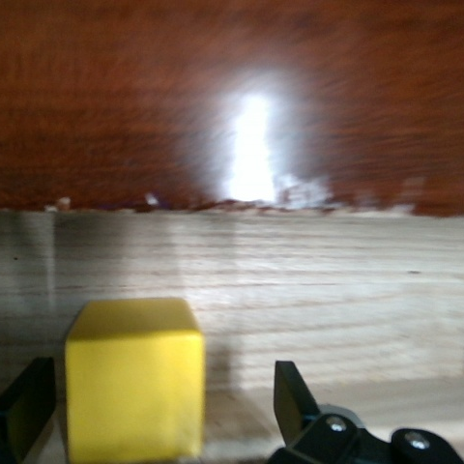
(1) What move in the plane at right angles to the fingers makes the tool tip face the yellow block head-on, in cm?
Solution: Move 0.9 centimeters left and 2.2 centimeters up to align with the yellow block.
